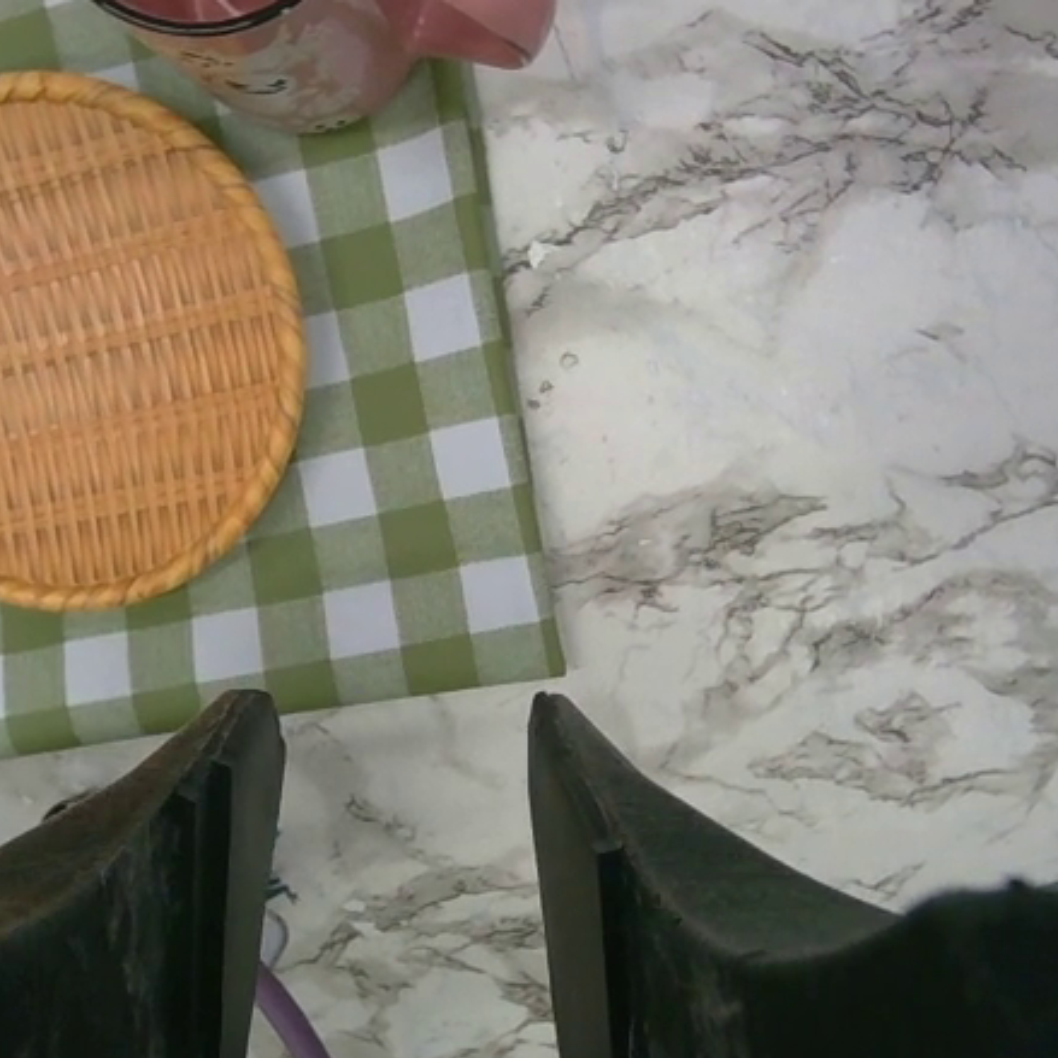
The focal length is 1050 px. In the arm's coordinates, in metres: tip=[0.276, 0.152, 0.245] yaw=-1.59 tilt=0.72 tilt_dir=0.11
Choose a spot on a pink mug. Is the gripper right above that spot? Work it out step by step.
Pink mug: pixel (307, 61)
Going straight down, the gripper lands at: (499, 537)
Error right in the image ≈ -0.045 m
Error up in the image ≈ 0.133 m
Image right, in the arm's axes = (cos(yaw), sin(yaw)) = (cos(-1.59), sin(-1.59)) = (-0.019, -1.000)
Image up, in the arm's axes = (-sin(yaw), cos(yaw)) = (1.000, -0.019)
Move = error right × image right + error up × image up = -0.045 × (-0.019, -1.000) + 0.133 × (1.000, -0.019) = (0.134, 0.042) m
Target = tip + move = (0.276, 0.152) + (0.134, 0.042) = (0.410, 0.194) m
Length of the move = √(0.134² + 0.042²) = 0.140 m
Lined up (within 0.02 m)? 0.140 ≥ 0.02, so no
